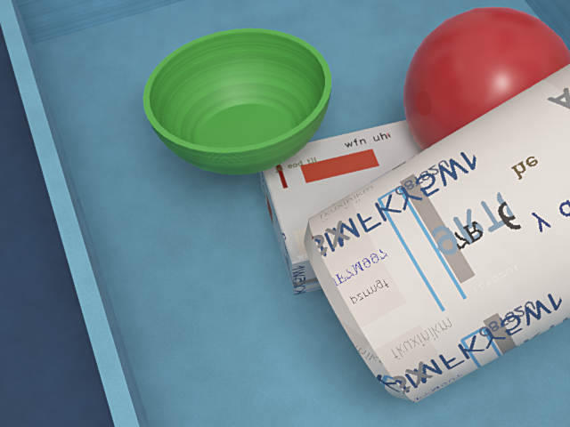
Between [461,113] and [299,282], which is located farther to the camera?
[299,282]

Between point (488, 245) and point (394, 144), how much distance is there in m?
0.131

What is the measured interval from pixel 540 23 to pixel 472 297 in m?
0.149

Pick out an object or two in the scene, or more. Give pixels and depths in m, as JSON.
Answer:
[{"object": "bowl", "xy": [239, 100], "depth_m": 0.462}]

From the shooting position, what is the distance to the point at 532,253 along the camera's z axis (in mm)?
318

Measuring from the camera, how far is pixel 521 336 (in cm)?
33.9

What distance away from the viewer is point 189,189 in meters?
0.468

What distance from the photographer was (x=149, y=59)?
1.725 feet

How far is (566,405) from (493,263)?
107 mm

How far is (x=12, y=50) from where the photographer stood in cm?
43.2

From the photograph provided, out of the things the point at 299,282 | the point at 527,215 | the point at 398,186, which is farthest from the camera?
the point at 299,282

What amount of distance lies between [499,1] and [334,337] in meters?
0.247

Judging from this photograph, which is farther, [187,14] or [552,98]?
[187,14]

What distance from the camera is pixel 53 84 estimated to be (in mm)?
518

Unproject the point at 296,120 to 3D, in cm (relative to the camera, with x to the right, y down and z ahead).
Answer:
(0.6, -4.6, 44.7)

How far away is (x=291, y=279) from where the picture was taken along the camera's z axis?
1.390 ft

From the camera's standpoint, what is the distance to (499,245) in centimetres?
31.9

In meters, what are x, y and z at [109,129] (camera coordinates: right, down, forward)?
(-0.096, -0.046, 0.495)
